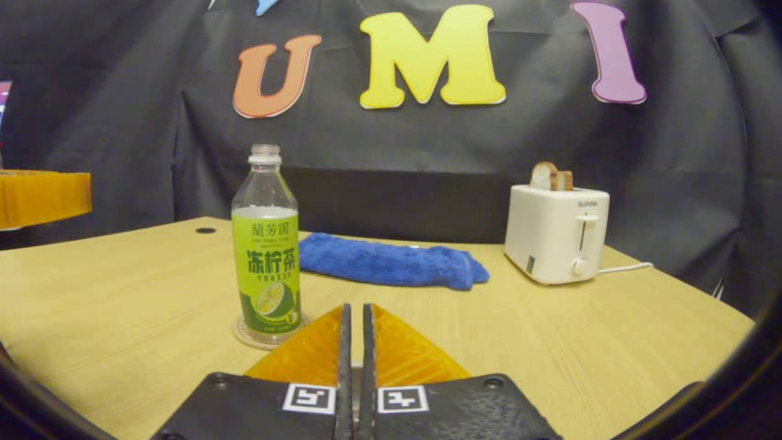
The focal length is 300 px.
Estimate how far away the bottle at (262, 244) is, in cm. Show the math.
Physical size ≈ 6.0 cm
Opposite edges: (233, 246), (298, 243)
Size in pixels = √((298 − 233)² + (246 − 243)²) = 65 px
Distance = focal length × physical size ÷ size in pixels = 300 × 6.0 ÷ 65 = 27.7 cm
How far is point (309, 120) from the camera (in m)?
0.796
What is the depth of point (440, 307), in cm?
37.7
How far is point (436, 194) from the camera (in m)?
0.683
